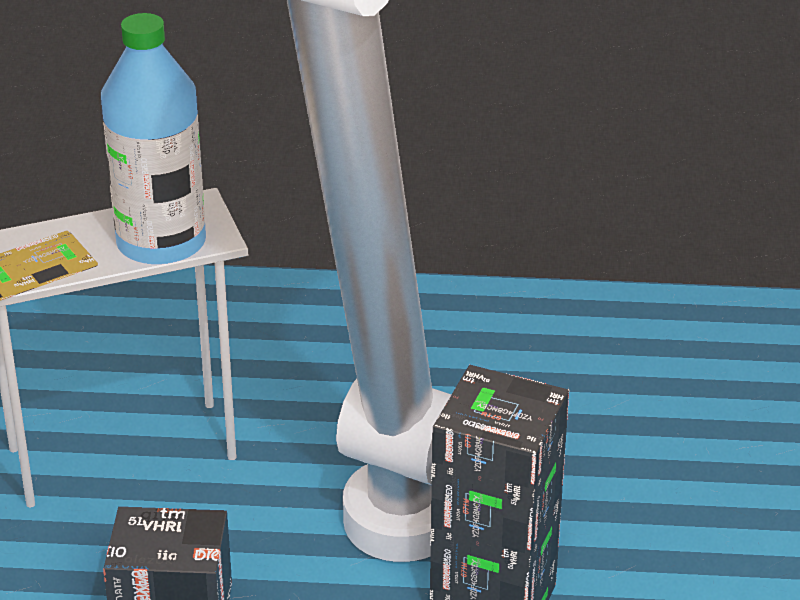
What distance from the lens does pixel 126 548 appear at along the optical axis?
4.798ft

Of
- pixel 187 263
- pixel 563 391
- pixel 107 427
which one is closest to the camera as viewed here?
pixel 563 391

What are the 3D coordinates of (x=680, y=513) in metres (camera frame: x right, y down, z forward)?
(0.225, 0.171, 1.604)

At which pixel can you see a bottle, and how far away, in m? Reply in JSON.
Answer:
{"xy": [153, 149], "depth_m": 1.446}

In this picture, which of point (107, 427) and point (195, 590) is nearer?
point (195, 590)

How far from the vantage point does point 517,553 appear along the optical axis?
1.429m

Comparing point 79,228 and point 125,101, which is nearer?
point 125,101

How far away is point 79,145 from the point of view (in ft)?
11.989

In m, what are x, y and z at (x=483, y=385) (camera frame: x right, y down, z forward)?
(0.059, 0.061, 1.424)

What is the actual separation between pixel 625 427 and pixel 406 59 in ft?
7.522

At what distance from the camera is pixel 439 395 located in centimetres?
151.1

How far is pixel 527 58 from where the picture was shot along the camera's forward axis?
3.903 m

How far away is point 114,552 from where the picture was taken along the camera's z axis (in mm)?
1459

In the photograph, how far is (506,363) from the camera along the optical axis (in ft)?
5.759

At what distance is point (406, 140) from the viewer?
3.669 meters

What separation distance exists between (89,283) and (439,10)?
264.2 centimetres

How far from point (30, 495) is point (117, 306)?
0.878ft

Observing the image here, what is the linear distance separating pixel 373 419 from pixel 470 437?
130mm
